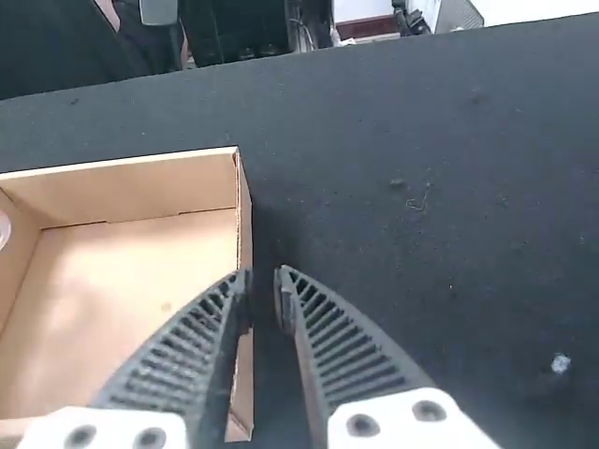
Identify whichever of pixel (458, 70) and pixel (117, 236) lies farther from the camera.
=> Pixel (458, 70)
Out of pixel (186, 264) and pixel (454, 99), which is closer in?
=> Pixel (186, 264)
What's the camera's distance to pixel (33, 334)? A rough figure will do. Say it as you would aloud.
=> Ten inches
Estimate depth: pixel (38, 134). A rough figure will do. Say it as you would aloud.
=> Fifteen inches
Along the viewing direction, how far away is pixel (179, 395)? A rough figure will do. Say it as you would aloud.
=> Three inches
